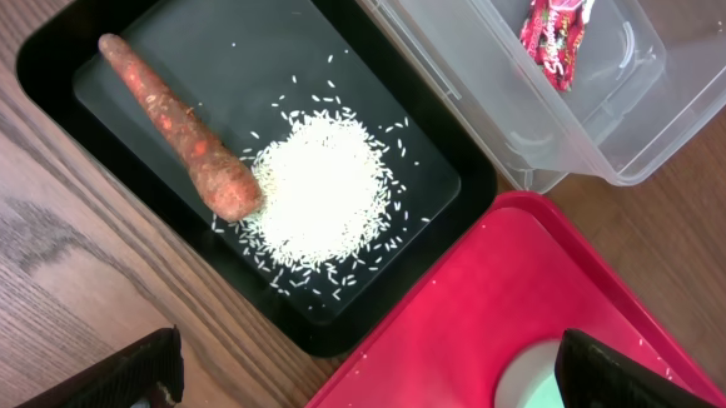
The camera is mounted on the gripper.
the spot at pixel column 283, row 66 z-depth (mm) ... 294
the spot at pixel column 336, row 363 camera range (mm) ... 319
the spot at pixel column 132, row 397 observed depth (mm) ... 77
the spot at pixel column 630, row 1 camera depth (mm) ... 338
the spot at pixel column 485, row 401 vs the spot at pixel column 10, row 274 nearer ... spot at pixel column 10, row 274
